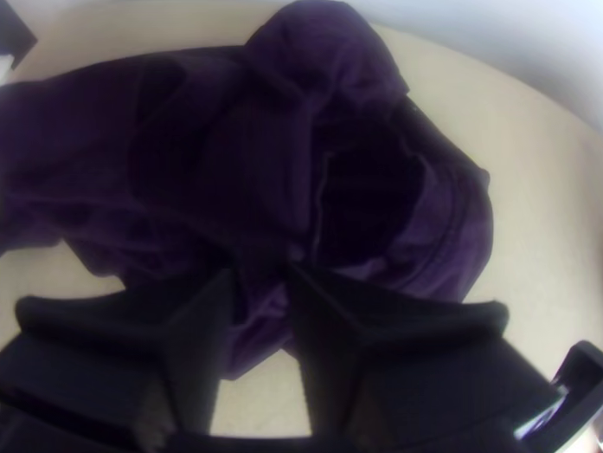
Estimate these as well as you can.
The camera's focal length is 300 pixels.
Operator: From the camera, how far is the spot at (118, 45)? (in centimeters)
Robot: 27.8 cm
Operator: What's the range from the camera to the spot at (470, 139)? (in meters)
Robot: 0.211 m
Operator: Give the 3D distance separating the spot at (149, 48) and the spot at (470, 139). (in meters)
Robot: 0.350 m
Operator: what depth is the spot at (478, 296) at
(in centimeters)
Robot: 17.9 cm
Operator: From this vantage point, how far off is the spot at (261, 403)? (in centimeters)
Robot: 16.9 cm
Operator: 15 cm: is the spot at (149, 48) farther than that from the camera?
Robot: yes
